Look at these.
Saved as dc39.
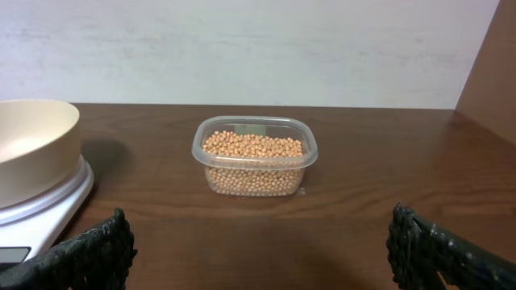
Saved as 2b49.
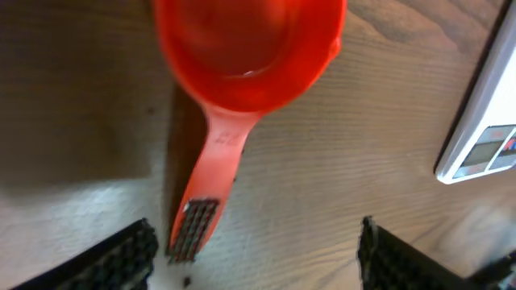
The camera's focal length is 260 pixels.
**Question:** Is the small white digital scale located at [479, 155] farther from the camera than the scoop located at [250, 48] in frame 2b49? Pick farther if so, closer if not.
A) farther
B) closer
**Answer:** A) farther

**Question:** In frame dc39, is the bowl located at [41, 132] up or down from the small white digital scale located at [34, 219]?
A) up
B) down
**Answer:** A) up

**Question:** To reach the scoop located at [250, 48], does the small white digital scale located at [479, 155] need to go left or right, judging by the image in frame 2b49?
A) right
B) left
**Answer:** B) left

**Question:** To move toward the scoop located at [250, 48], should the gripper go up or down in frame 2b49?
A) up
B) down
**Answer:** A) up

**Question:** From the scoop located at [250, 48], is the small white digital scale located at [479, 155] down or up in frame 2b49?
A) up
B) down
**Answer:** B) down

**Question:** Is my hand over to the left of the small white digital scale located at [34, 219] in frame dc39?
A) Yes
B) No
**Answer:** B) No

